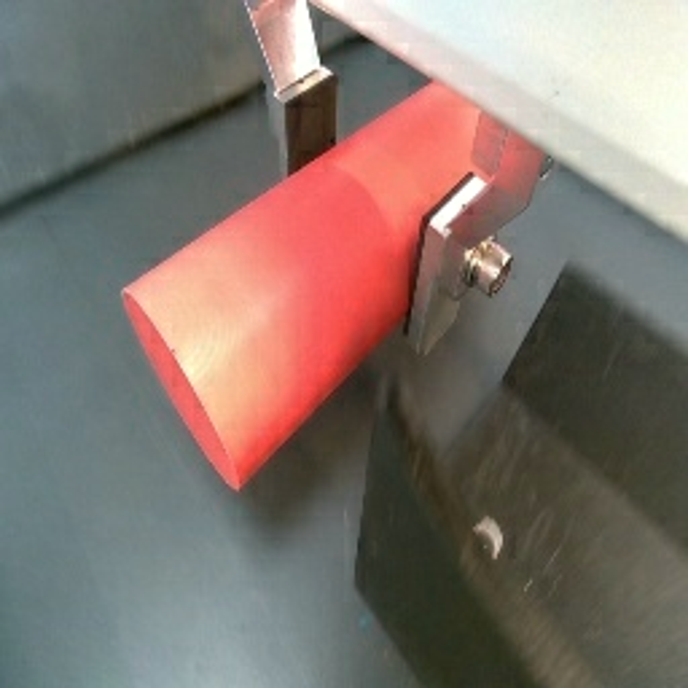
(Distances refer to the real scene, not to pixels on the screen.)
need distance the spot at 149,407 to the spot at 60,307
About 62mm
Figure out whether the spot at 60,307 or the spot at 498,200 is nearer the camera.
The spot at 498,200
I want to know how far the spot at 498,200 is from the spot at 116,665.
About 143mm
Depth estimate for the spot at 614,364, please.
About 137mm
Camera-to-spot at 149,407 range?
About 158mm
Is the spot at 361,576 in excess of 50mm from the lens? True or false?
True
